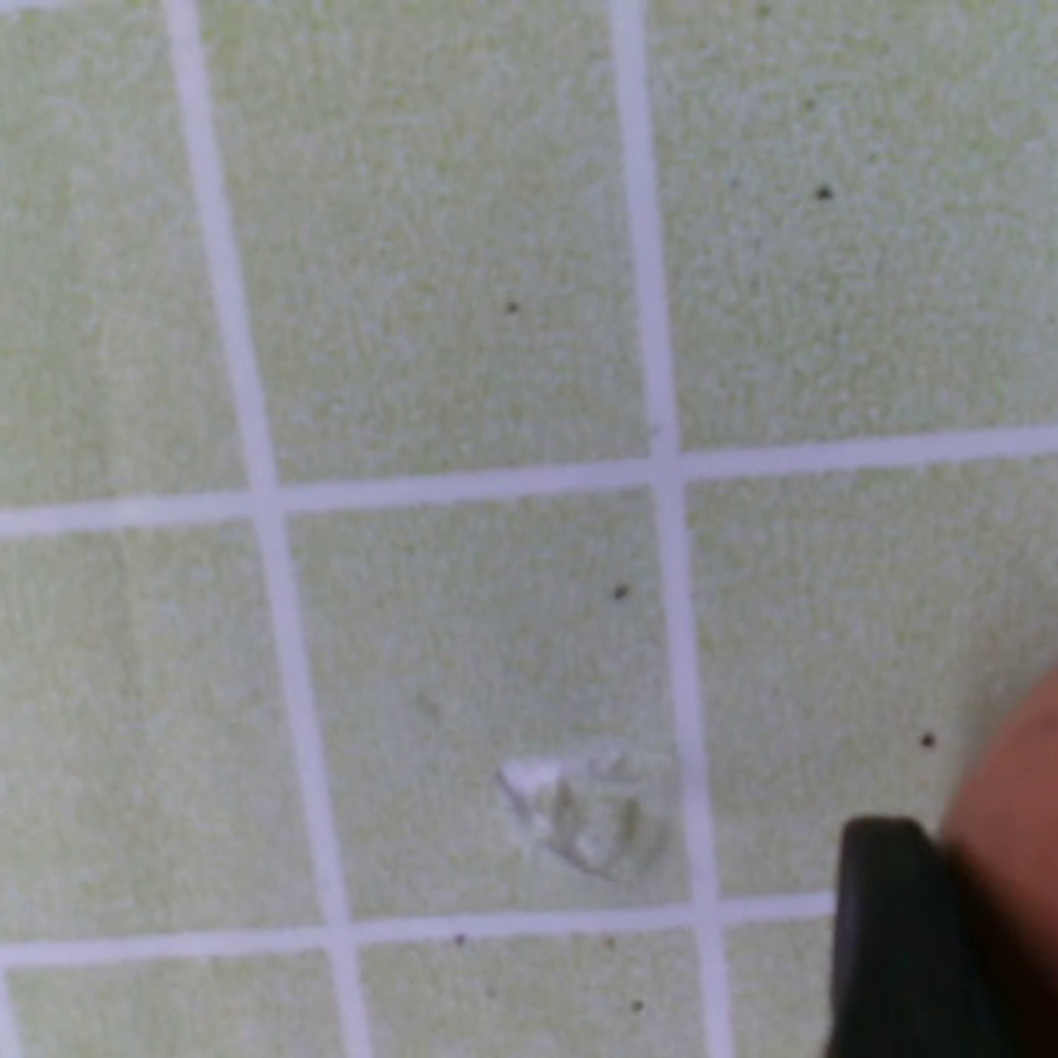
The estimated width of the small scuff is 17 mm.
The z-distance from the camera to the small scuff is 142 mm.
